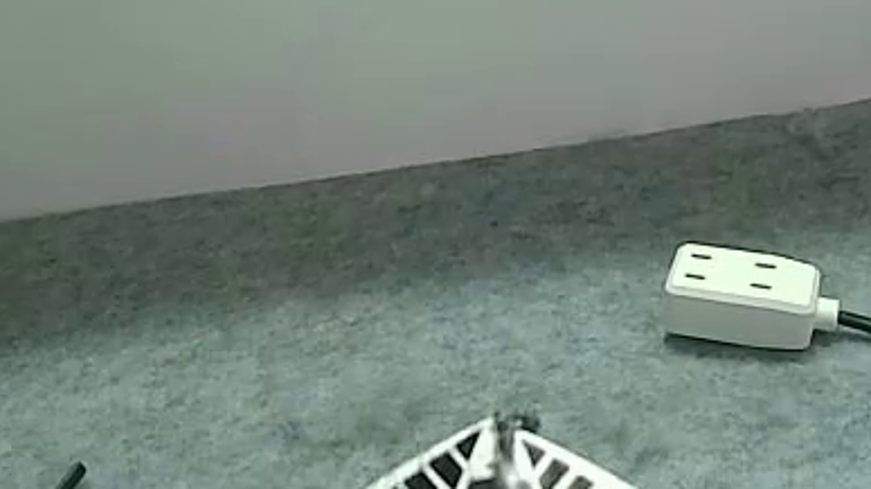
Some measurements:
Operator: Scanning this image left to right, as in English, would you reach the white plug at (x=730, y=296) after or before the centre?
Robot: after
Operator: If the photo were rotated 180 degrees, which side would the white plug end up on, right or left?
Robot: left
